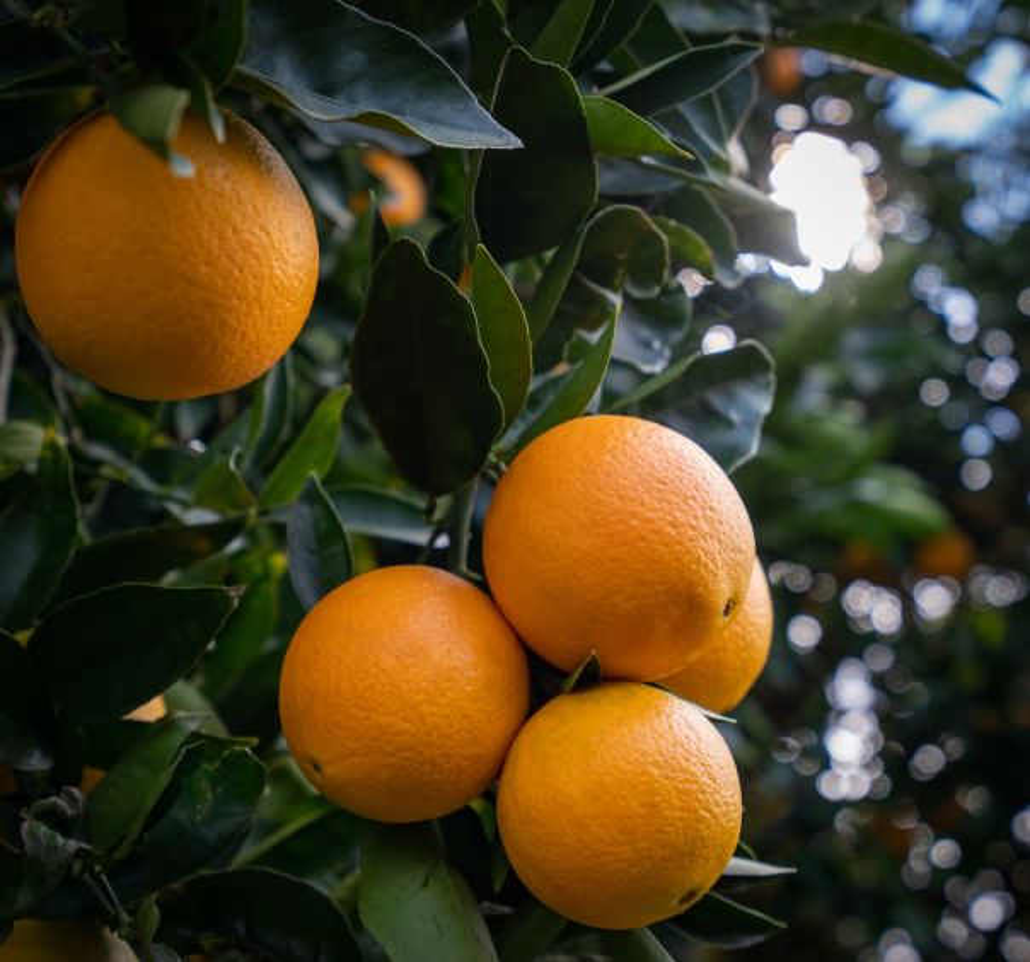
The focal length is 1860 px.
Input: The orange @ [166, 256] is how far from the camera?
Output: 481 millimetres.
Input: The orange fruit cluster is how far from the camera?
Output: 511 millimetres.
Input: The green leaf @ [423, 372] is how far from the camera?
Output: 537 millimetres.
Input: The surface at [111, 626] is how far from the camera?
Output: 548 millimetres.
Input: The surface at [621, 548] is how far from the camera?
Output: 508 millimetres.
